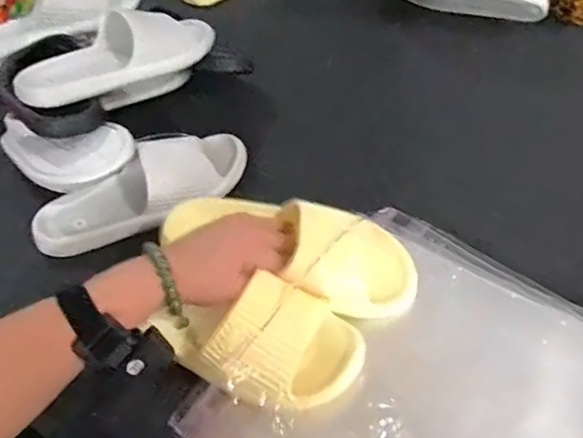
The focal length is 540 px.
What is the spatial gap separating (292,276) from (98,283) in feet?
0.53

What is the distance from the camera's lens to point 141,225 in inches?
24.95

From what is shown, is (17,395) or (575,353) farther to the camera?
(575,353)

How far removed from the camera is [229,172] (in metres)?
0.68

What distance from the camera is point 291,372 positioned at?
1.495ft

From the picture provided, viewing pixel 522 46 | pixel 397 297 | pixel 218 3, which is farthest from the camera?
pixel 218 3

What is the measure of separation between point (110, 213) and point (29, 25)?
0.35 meters

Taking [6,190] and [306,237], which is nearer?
[306,237]

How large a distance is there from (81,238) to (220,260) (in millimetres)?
237

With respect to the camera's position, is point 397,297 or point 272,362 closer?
point 272,362

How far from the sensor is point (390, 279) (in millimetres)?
520

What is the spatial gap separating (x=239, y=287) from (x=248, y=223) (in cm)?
6.4

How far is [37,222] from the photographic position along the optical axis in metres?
0.63

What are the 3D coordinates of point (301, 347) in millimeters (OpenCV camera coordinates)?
(9, 110, 464)

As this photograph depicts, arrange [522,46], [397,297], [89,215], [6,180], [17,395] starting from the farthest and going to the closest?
[6,180] → [522,46] → [89,215] → [397,297] → [17,395]

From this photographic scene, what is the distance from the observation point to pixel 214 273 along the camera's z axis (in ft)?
1.52

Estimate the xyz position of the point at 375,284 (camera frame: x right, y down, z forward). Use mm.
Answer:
(81, 63, 513)

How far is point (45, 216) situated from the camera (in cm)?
64.3

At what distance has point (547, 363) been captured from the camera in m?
0.47

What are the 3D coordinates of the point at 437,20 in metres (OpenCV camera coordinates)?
(0.247, -0.335, 0.899)

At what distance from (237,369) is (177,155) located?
302mm

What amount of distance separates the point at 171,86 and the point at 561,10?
61.3 cm

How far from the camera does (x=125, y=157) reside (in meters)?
0.61
